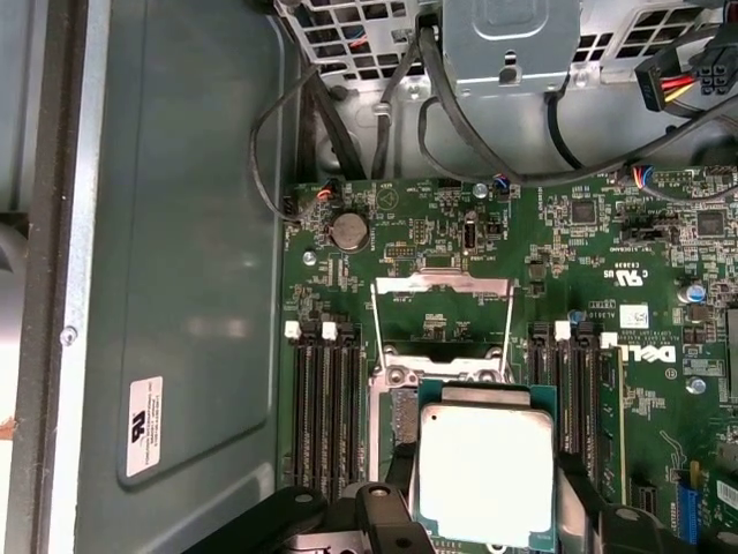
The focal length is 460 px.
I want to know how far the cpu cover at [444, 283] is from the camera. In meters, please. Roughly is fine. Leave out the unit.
0.24
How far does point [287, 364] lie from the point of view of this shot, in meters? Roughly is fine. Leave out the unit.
0.25
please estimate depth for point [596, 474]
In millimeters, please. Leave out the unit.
219
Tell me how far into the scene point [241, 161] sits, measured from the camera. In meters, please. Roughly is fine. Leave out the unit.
0.22
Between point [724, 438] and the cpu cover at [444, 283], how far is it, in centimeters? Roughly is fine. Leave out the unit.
15
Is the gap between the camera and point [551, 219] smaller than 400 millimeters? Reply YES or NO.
YES
